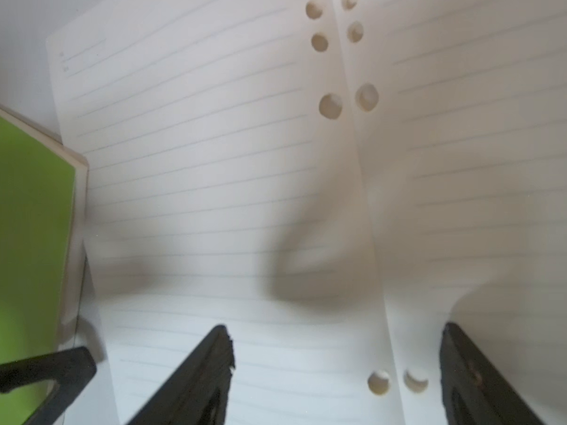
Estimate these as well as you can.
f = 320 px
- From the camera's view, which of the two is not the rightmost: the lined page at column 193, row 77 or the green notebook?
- the green notebook
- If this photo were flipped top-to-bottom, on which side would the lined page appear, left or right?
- left
